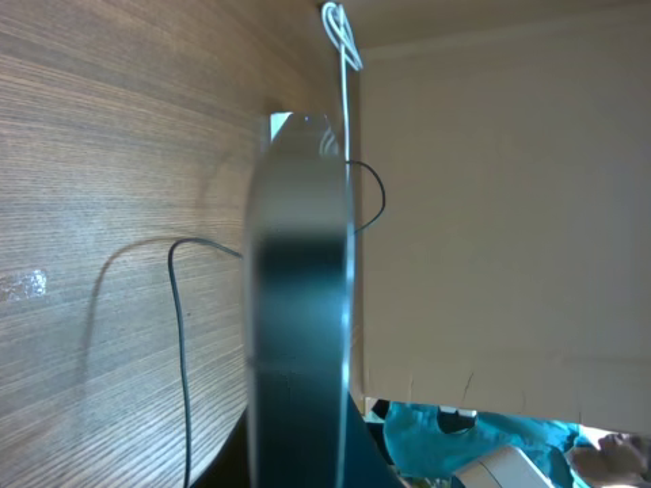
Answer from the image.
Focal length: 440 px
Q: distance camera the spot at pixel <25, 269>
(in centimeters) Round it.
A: 28 centimeters
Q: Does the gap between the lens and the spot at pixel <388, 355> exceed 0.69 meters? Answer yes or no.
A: yes
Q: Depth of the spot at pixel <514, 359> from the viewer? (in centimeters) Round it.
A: 90 centimeters
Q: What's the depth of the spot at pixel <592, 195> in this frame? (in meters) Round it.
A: 0.83 meters
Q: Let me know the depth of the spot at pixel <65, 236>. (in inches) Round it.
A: 12 inches
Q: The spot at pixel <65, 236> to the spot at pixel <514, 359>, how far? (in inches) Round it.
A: 34 inches
